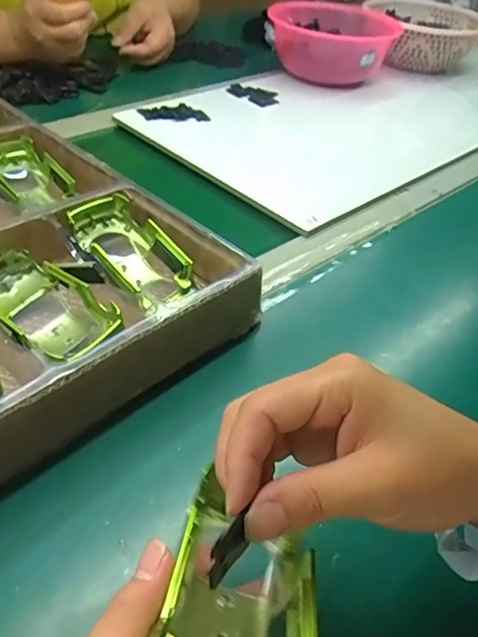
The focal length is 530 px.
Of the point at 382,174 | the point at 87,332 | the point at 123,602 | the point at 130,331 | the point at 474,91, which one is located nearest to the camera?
the point at 123,602

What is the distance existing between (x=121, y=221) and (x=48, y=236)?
6.1 cm

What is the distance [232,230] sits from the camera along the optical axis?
0.573 meters

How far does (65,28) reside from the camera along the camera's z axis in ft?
2.125

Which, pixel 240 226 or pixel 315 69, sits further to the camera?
pixel 315 69

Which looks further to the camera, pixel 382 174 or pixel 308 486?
pixel 382 174

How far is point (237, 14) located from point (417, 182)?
0.910 metres

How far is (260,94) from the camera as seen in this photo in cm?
73.1

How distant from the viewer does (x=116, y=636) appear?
0.524 ft

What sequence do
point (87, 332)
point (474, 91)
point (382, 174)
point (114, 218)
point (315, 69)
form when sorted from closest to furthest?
point (87, 332) < point (114, 218) < point (315, 69) < point (474, 91) < point (382, 174)

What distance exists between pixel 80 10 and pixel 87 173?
0.971ft

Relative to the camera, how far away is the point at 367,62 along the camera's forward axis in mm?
756

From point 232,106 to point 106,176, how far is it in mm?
319

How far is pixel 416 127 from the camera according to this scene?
0.922 m

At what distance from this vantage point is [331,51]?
72.5 centimetres

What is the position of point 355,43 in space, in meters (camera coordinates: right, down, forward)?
(0.153, -0.360, 0.715)

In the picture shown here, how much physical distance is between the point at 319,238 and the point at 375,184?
0.550 m

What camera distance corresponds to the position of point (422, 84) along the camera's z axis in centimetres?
83.8

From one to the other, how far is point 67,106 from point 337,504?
66.7cm

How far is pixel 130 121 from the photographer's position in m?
0.651

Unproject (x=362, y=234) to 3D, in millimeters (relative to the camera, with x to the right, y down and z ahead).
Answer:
(116, -78, 505)

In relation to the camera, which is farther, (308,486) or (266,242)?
(266,242)

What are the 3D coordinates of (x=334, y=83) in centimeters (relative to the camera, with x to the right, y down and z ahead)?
(14.0, -34.3, 79.3)
